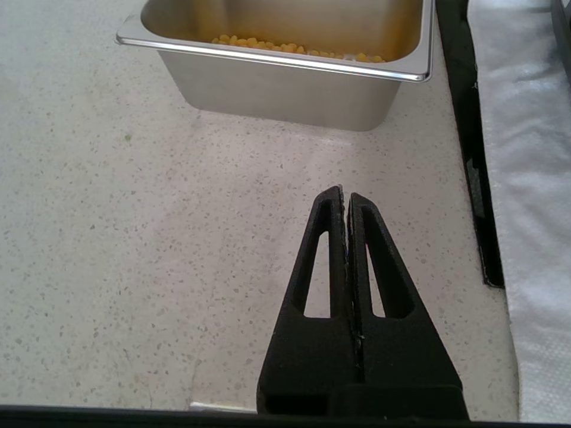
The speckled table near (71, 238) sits 309mm from the camera.
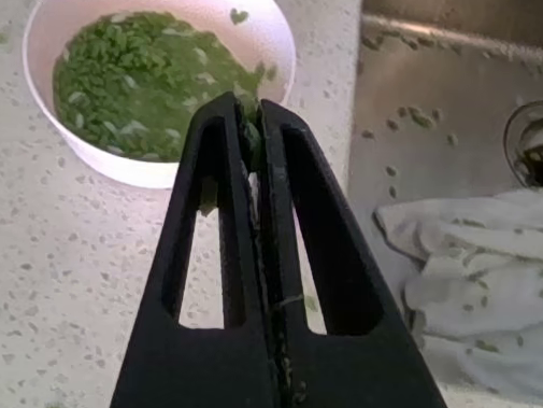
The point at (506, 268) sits 572mm from the camera.
